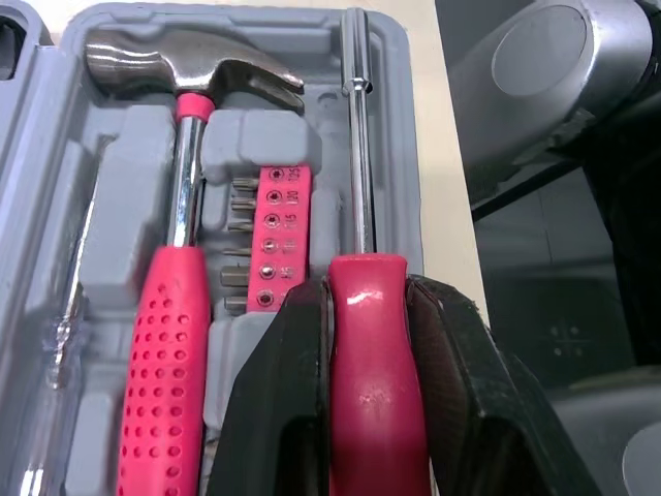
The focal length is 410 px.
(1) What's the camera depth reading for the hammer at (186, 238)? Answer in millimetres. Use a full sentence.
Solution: The photo places the hammer at (186, 238) at a depth of 120 millimeters.
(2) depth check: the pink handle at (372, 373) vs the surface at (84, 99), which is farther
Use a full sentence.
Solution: Of the pink handle at (372, 373) and the surface at (84, 99), the one farther from the camera is the surface at (84, 99).
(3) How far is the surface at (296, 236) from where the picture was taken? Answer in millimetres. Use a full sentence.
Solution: The estimated depth of the surface at (296, 236) from the camera is 117 millimeters.
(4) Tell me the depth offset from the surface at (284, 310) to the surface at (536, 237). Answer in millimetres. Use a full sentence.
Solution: Compared with the surface at (284, 310), the surface at (536, 237) is farther from the lens by 793 millimeters.
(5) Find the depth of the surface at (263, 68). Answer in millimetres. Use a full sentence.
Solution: The surface at (263, 68) lies at roughly 136 millimeters from the camera.
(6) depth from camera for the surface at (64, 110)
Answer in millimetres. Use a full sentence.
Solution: In this image, the depth of the surface at (64, 110) is roughly 127 millimeters.
